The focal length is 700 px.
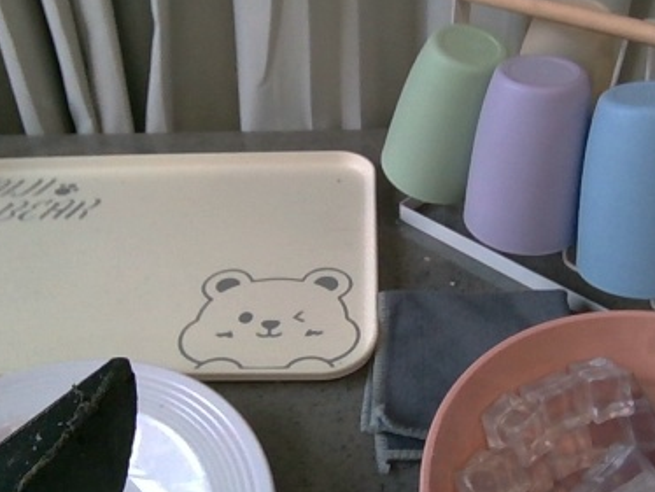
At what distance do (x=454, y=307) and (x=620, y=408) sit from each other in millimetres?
154

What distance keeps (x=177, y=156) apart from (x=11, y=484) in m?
0.59

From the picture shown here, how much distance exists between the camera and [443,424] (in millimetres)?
271

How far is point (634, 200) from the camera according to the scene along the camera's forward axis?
358mm

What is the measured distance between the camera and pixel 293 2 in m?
0.61

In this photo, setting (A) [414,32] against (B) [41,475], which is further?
(A) [414,32]

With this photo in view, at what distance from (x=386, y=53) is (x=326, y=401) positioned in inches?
14.78

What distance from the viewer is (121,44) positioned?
0.67 m

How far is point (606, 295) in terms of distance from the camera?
1.411 ft

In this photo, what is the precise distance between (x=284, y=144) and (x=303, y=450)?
360 mm

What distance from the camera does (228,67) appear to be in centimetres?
68.1

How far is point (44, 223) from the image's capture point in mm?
574

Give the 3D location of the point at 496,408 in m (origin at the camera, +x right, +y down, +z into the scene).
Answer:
(0.074, 0.071, 0.301)

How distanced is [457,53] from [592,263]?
0.15 metres

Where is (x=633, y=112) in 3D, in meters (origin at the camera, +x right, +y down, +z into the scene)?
(0.155, -0.068, 0.343)

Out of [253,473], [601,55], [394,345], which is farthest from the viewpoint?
[601,55]

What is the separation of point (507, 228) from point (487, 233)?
16 mm

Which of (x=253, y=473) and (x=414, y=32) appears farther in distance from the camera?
(x=414, y=32)

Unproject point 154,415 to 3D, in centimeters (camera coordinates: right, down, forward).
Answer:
(-8.8, 8.7, 36.7)

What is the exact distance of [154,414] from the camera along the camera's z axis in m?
0.37

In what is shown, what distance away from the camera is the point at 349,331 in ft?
1.47

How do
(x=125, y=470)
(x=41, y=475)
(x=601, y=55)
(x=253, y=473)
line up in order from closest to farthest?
(x=41, y=475)
(x=125, y=470)
(x=253, y=473)
(x=601, y=55)

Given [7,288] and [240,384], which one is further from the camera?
[7,288]
